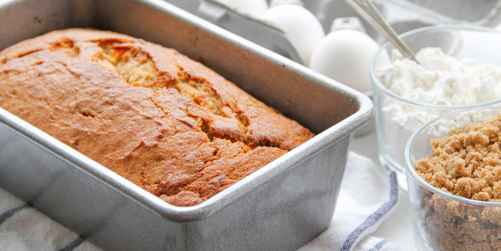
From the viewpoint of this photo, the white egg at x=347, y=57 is 20.8 inches away.
